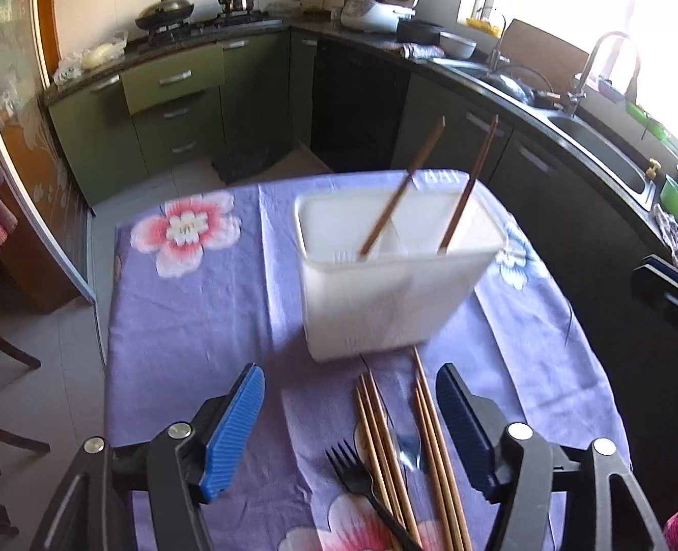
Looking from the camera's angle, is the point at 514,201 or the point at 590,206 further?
the point at 514,201

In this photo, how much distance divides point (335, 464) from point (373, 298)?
0.154 meters

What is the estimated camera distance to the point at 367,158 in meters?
1.263

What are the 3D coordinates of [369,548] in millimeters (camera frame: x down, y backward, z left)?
(233, -192, -24)

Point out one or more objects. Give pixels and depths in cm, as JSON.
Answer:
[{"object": "black plastic fork", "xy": [377, 503], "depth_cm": 21.5}, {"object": "white utensil holder", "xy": [393, 274], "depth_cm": 19.1}, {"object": "purple floral tablecloth", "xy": [189, 325], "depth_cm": 30.9}, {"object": "metal spoon", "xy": [411, 449], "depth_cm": 25.1}]

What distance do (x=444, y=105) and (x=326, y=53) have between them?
685 millimetres

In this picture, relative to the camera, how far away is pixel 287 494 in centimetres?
21.8

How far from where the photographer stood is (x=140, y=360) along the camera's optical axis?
277mm

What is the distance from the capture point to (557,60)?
0.764 meters

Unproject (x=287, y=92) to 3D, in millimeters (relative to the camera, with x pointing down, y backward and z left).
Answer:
(-1039, -1544, 298)

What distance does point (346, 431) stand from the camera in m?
0.259

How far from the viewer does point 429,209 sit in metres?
0.233

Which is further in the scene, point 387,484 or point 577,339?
point 577,339

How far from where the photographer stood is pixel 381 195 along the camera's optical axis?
0.217 meters

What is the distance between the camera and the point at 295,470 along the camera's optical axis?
0.233m

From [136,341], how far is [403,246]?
0.973 ft

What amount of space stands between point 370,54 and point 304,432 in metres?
1.169

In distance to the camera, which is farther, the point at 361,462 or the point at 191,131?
the point at 191,131
